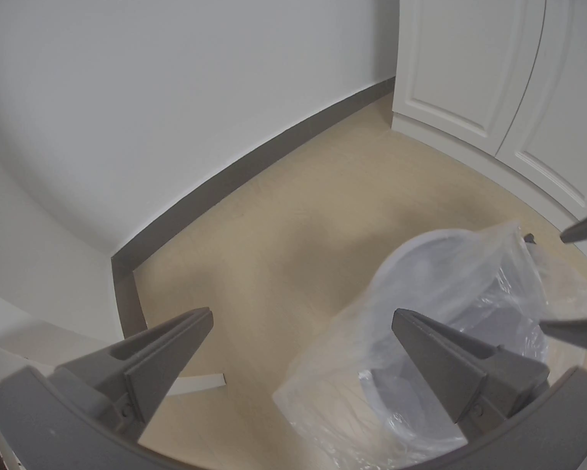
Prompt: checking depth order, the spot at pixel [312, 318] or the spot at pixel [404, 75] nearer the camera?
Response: The spot at pixel [312, 318]

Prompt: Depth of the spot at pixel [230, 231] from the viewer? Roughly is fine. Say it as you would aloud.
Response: Fifty-six centimetres

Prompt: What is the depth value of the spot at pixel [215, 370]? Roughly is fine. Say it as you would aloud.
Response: Thirty-seven centimetres

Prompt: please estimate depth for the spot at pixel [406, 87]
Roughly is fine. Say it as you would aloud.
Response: Fifty centimetres

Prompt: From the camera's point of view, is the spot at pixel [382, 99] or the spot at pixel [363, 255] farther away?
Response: The spot at pixel [382, 99]

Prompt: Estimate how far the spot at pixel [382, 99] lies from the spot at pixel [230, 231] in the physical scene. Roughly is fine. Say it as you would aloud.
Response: Ninety-eight centimetres

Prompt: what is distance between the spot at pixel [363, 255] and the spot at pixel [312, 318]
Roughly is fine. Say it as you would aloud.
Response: Eighteen centimetres

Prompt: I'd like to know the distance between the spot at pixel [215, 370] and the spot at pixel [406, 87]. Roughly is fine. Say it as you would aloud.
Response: Ninety-six centimetres

